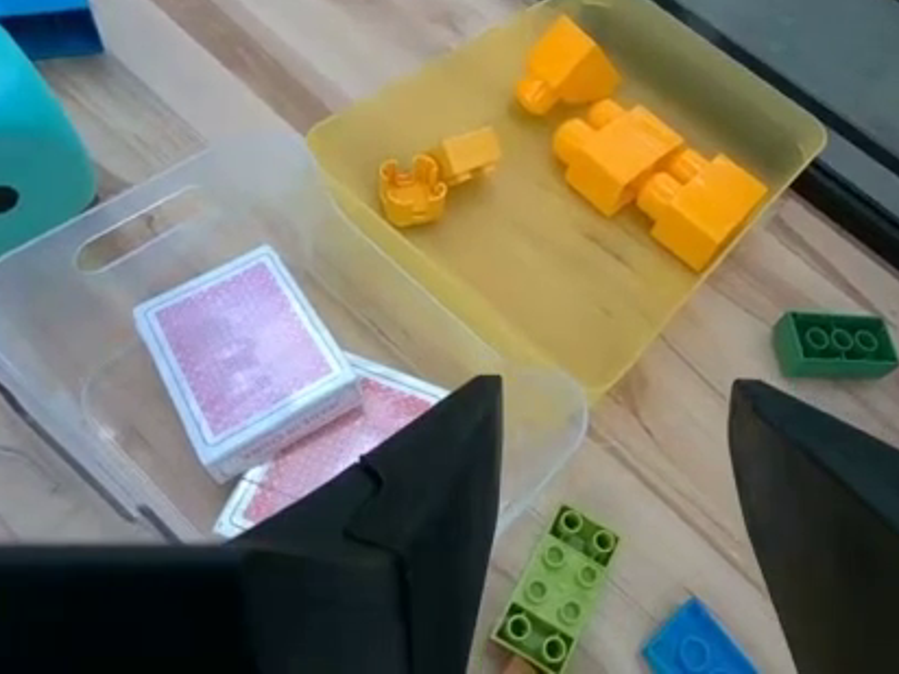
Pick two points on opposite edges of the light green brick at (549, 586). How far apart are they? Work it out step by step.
True span ≈ 3.2 cm
Opposite edges: (521, 573), (592, 606)
Span in pixels = √((592 − 521)² + (606 − 573)²) = 78 px
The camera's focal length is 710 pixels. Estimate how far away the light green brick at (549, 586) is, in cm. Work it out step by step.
Depth = focal length × true span ÷ span in pixels = 710 × 3.2 ÷ 78 = 29.1 cm
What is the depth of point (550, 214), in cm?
43.0
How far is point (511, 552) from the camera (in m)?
0.32
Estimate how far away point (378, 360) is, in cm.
35.0
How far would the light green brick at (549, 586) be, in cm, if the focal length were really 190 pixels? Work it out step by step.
Depth = focal length × true span ÷ span in pixels = 190 × 3.2 ÷ 78 = 7.8 cm
